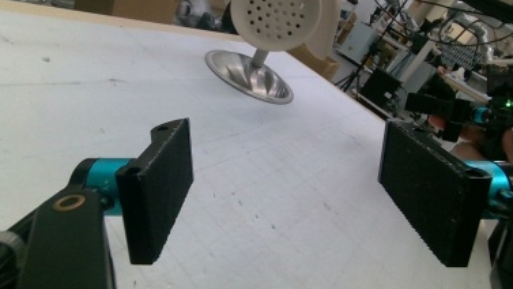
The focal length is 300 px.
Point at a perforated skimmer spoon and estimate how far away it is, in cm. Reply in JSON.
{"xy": [275, 4], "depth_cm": 35.9}
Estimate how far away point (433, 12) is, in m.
3.306
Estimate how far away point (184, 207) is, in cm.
19.8
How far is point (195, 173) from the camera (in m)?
0.228
